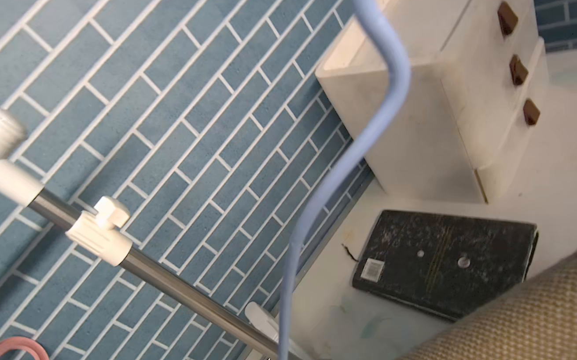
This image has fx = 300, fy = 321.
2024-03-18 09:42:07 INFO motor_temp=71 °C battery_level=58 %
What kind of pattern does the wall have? It has a blue brick pattern with white lines between the bricks.
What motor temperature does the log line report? The log line reports a motor temperature of 71 °C.
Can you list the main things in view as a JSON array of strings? ["blue brick-patterned wall", "metal pole with white fittings", "light blue cable or tube", "white drawer unit with brown handles", "dark book-like object", "tan woven surface", "pink curved object"]
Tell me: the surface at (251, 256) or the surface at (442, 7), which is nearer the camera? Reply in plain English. Of the surface at (251, 256) and the surface at (442, 7), nearest the camera position is the surface at (442, 7).
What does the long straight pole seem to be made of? It looks like metal, with white plastic-looking fittings on it.
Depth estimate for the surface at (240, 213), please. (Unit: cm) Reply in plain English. The camera's distance to the surface at (240, 213) comes out to 54.6 centimetres.
